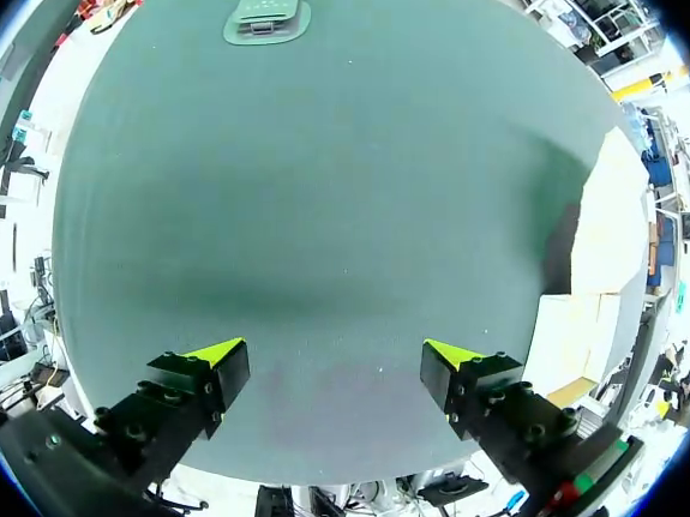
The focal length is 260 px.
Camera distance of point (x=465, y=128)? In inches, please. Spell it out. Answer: seven inches
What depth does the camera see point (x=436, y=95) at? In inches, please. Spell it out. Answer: seven inches
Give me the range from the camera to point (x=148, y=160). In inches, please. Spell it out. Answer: six inches
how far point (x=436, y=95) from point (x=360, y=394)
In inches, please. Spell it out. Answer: ten inches
